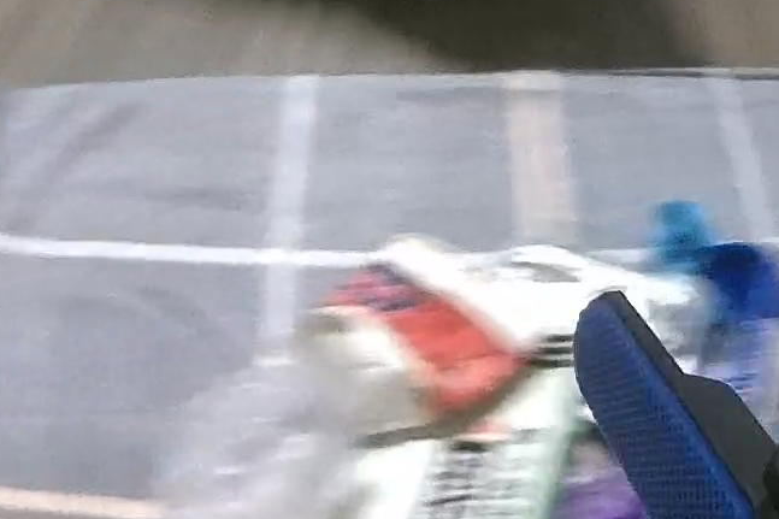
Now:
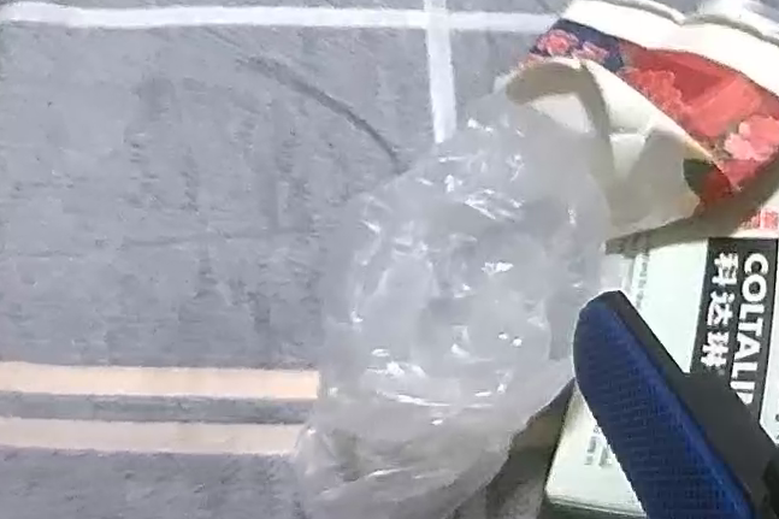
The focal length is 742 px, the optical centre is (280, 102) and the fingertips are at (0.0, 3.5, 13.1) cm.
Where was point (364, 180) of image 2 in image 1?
[212, 379]
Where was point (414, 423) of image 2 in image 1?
out of view
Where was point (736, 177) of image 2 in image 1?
[458, 400]
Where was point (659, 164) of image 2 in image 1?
[396, 389]
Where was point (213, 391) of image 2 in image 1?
[99, 511]
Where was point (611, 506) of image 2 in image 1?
out of view
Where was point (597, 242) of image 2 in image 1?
[348, 439]
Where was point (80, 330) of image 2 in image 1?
[16, 466]
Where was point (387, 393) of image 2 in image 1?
out of view
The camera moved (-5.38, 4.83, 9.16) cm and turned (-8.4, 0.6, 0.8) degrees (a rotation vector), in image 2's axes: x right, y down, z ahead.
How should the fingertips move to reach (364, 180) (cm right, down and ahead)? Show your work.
Same point in image 1: (212, 379)
Lens distortion: small
Corrected for the turn = (212, 379) rotated by (8.4, -0.6, -0.8) degrees = (210, 262)
Parallax in x = 210 − 364 = -154 px
Pixels from centre = 210 − 280 = -70 px
Depth = (focal length × move right − pixels from centre × move ahead) ÷ parallax = (742 × (-5.38) − (-70) × 9.16) ÷ (-154) = (-3991.96 − (-641.2)) ÷ (-154) = -3350.76 ÷ (-154) = 21.8 cm
Right of the camera = (x − centre x) × depth ÷ focal length = (364 − 280) × 21.8 ÷ 742 = 2.5 cm
Down from the camera = (y − centre y) × depth ÷ focal length = (180 − 102) × 21.8 ÷ 742 = 2.3 cm
From the fingertips = (right, down, depth) − fingertips = (2.5, 2.3, 21.8) − (0.0, 3.5, 13.1) = (2.5, -1.2, 8.7) cm
Is that point where the fingertips would close? no
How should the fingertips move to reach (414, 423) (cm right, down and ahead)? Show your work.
Same point in image 1: out of view, so can't triangulate
Depth ≈ 13.8 cm
Right of the camera ≈ 2.7 cm
Down from the camera ≈ 6.5 cm
From the fingertips = (right, down, depth) − fingertips = (2.7, 6.5, 13.8) − (0.0, 3.5, 13.1) = (2.7, 3.0, 0.7) cm
Is that point where the fingertips would close? no
